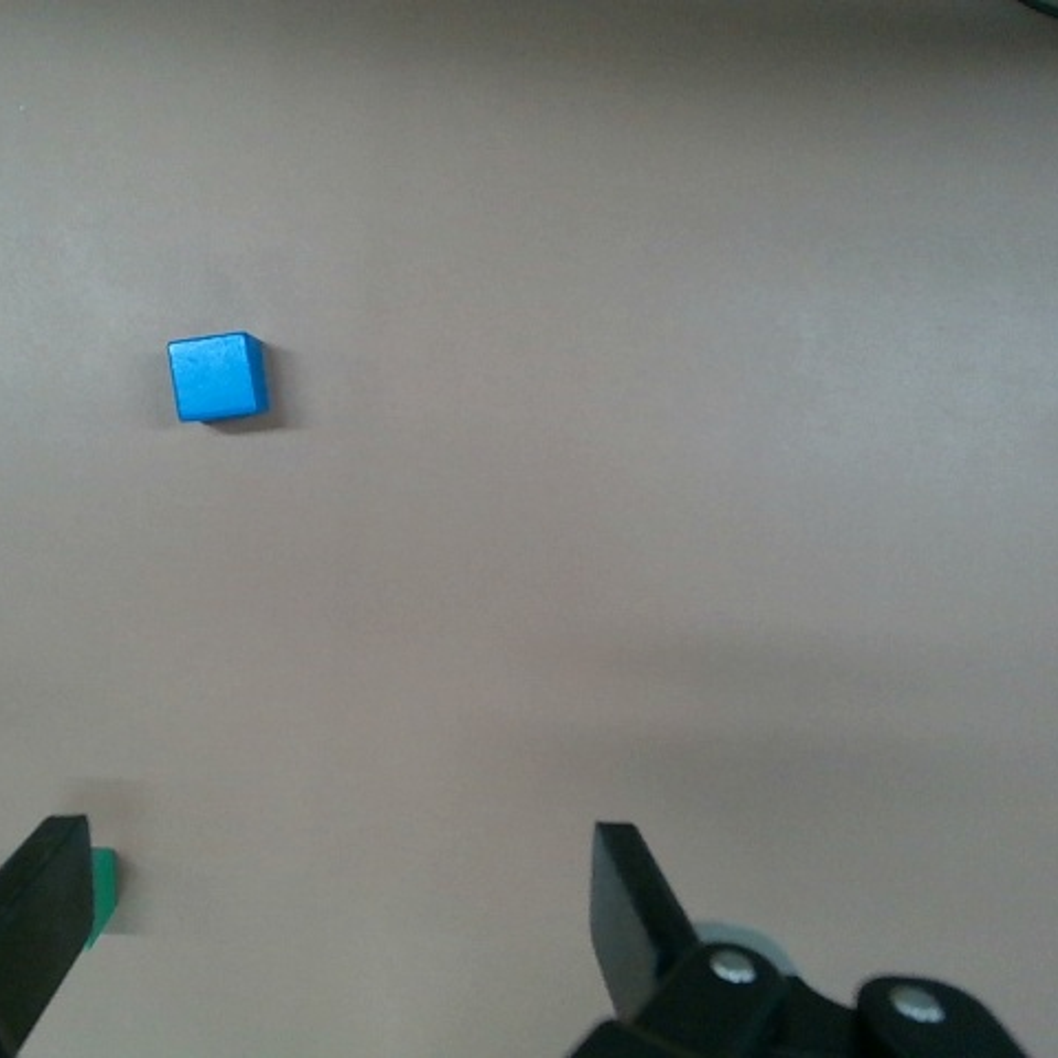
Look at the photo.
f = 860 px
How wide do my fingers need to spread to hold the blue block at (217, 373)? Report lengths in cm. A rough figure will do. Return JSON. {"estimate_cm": 6}
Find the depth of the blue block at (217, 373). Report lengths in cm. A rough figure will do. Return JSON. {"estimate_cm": 52}
